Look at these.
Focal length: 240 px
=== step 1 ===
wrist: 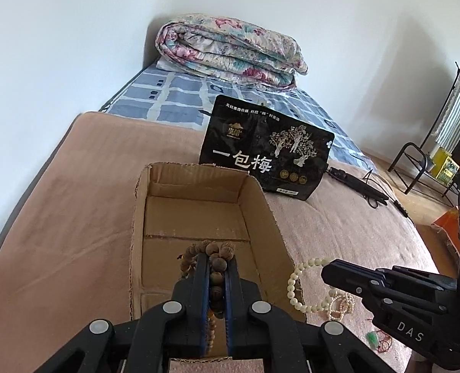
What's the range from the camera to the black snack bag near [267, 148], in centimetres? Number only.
41.7
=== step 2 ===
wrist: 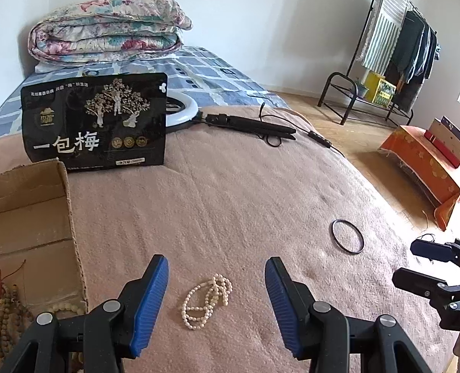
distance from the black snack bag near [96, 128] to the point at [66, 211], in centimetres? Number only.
12.9
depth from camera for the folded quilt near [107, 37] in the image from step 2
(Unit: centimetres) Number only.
76.6
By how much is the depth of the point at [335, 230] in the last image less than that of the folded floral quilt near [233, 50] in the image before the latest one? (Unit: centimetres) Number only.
61.2
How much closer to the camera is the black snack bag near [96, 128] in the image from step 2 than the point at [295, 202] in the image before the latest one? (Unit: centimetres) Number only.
15.5
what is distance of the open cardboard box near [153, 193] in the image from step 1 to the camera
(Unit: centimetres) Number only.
34.8
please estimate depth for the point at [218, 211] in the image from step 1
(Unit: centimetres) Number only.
36.7
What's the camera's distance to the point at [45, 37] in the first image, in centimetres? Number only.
22.4
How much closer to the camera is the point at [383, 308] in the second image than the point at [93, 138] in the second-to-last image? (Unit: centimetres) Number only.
15.0
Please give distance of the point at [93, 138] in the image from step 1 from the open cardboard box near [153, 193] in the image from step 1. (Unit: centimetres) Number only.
20.1
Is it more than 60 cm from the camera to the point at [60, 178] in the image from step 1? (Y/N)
N
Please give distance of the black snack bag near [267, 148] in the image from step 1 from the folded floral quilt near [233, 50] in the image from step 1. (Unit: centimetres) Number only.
78.9
